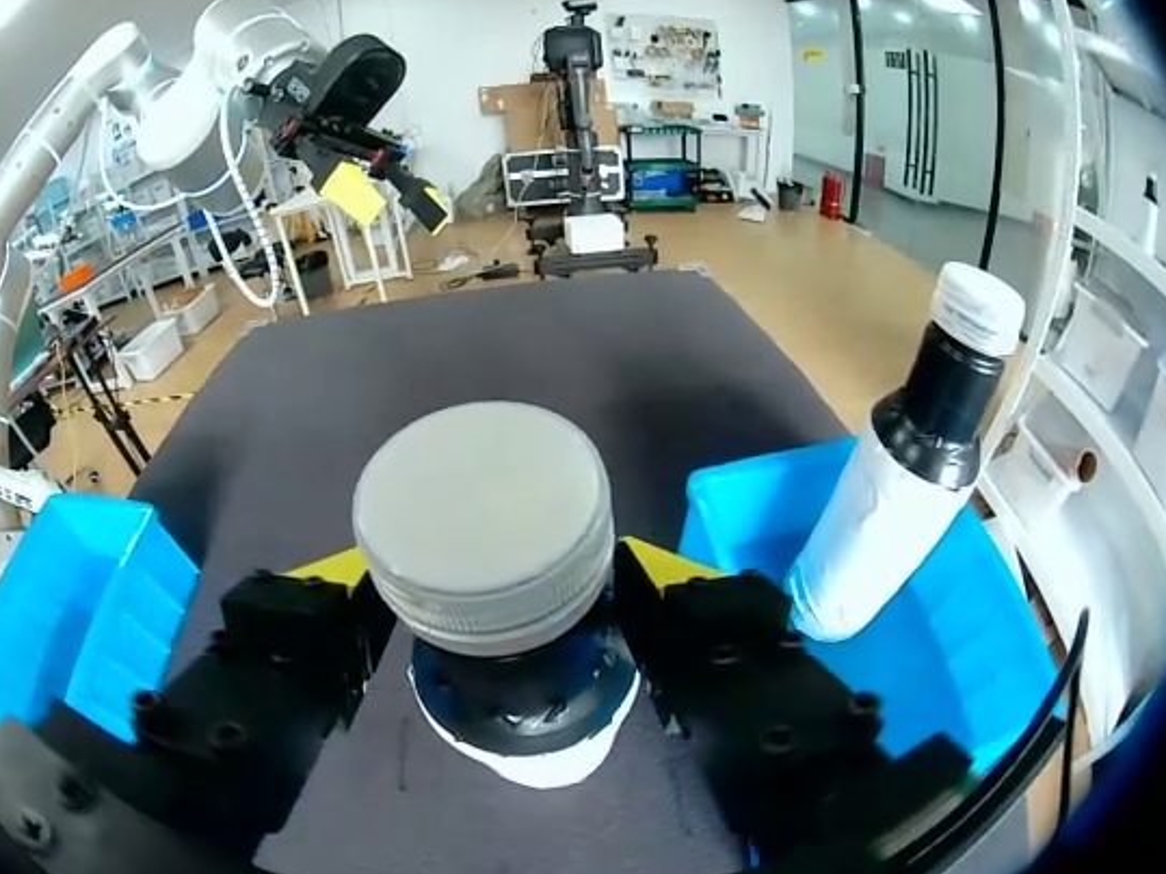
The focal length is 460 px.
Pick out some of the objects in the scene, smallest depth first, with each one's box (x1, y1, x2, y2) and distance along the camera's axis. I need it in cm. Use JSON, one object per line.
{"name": "white plastic bin", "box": [119, 316, 184, 383], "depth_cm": 208.6}
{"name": "black trash can", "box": [296, 251, 335, 301], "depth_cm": 252.3}
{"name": "white plastic bin", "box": [167, 283, 221, 337], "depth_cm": 253.7}
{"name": "red fire extinguisher", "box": [820, 171, 844, 221], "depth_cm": 305.3}
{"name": "tool pegboard", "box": [606, 13, 723, 97], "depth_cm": 317.0}
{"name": "cardboard box", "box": [478, 80, 619, 151], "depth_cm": 322.4}
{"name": "black trash can", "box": [777, 180, 805, 212], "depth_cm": 329.5}
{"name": "cardboard box", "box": [651, 100, 694, 119], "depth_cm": 346.0}

